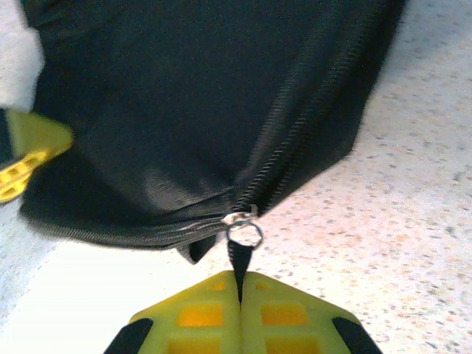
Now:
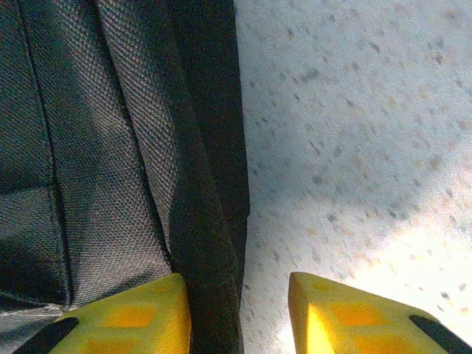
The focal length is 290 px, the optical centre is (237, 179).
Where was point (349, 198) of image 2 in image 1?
out of view
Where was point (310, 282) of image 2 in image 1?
on the gripper
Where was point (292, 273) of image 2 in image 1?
on the gripper
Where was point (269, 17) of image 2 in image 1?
out of view
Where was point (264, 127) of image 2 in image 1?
[442, 48]
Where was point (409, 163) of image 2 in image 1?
out of view
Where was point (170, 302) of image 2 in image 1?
on the gripper
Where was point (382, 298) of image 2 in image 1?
on the gripper
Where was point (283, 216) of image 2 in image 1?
[440, 114]
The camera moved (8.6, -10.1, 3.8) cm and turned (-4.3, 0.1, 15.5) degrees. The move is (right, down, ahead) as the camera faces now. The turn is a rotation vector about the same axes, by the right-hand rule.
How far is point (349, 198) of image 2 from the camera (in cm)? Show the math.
Match in image 1: out of view, so can't triangulate
Depth ≈ 12.1 cm
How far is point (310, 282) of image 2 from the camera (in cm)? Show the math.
Match in image 1: it moves with the camera, so can't triangulate
Depth ≈ 8.1 cm
